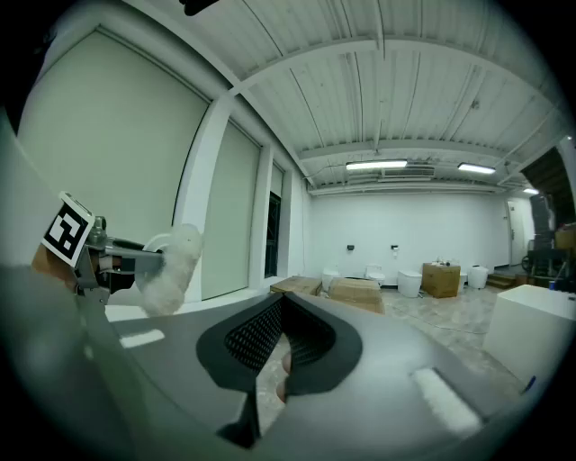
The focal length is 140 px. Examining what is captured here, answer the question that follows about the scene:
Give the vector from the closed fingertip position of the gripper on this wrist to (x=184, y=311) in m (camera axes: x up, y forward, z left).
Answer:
(-0.527, 0.643, 0.708)

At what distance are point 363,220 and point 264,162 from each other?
2.63m

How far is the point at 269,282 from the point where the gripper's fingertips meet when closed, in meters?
2.08

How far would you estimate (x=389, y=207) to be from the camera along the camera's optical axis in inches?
110.92

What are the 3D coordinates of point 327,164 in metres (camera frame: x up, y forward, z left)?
(1.396, 2.702, -0.902)

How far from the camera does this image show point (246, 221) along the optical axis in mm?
1684

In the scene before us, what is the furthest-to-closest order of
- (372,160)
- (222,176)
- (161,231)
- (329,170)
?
1. (329,170)
2. (372,160)
3. (222,176)
4. (161,231)

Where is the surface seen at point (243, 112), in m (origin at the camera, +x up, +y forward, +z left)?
(1.389, 1.302, 0.497)

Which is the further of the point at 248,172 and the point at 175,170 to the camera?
the point at 248,172

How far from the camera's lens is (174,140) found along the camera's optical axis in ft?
2.77

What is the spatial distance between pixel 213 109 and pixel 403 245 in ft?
13.48

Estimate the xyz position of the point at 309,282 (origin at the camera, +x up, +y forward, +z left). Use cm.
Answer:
(-71.5, 175.7, -32.4)

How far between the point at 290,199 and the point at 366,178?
1916 millimetres

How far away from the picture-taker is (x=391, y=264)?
104.34 inches

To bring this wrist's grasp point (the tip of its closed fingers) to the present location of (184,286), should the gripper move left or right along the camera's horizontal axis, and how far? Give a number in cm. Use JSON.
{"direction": "left", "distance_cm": 15.3}

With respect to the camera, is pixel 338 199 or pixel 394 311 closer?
pixel 394 311

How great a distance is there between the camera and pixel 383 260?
2747 mm

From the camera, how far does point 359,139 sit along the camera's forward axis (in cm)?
187.2

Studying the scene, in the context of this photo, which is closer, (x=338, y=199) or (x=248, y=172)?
(x=248, y=172)

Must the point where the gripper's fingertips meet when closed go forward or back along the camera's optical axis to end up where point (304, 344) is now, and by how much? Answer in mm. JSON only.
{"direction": "back", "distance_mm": 32}

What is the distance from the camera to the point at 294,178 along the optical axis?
105.82 inches

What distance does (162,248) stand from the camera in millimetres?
181

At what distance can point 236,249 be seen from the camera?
5.006 feet

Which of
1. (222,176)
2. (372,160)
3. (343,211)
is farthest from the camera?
(343,211)

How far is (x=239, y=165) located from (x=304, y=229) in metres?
1.99

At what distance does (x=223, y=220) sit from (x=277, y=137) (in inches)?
58.56

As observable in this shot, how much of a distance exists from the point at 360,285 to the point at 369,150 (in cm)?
205.7
